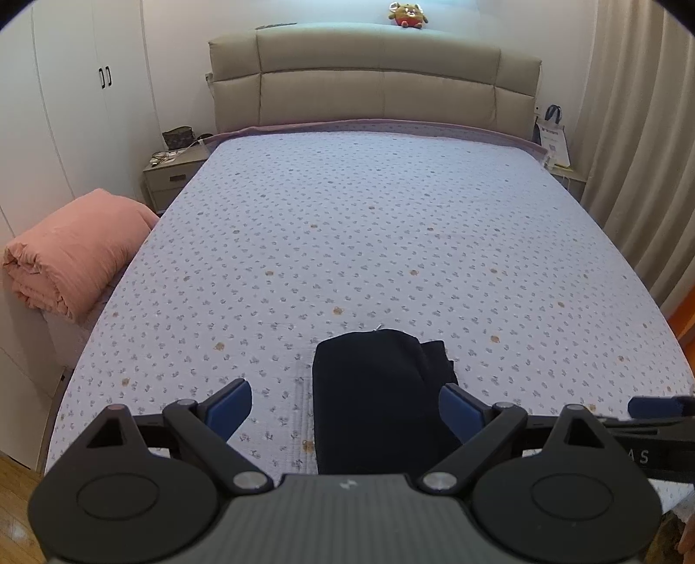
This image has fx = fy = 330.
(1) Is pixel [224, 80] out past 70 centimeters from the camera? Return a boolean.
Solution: True
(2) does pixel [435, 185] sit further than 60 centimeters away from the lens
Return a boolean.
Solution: True
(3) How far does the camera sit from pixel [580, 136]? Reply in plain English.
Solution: Approximately 161.5 centimeters.
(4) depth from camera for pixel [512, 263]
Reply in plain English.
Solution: 84.1 centimeters or so.
